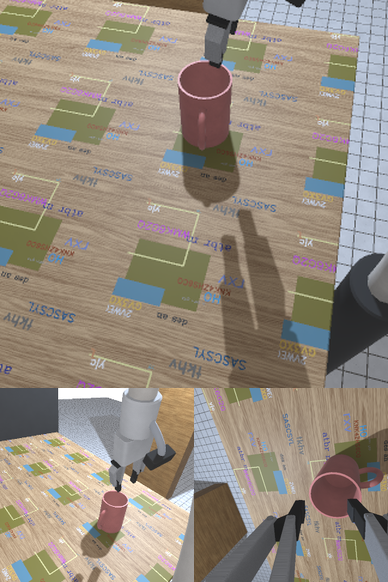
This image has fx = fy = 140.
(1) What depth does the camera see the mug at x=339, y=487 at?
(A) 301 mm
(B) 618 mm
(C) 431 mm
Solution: A
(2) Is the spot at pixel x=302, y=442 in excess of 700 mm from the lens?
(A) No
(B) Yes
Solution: A
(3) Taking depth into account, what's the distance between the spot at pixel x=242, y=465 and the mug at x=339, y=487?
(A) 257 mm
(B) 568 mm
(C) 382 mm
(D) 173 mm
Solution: A
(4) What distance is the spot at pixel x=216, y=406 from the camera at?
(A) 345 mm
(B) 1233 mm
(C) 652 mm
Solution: A
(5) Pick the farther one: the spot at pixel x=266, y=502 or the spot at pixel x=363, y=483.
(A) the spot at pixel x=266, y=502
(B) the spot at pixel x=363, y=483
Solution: A
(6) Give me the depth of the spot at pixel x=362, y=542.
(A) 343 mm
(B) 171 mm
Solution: A
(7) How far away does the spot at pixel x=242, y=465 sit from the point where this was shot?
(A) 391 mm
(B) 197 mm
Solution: A
